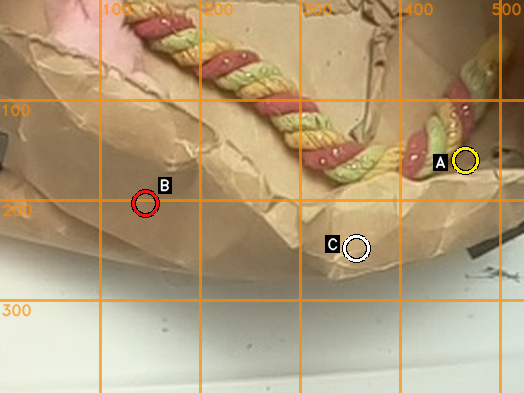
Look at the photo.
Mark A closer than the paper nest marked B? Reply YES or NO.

NO

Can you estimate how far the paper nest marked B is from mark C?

6 centimeters

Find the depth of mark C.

20 centimeters

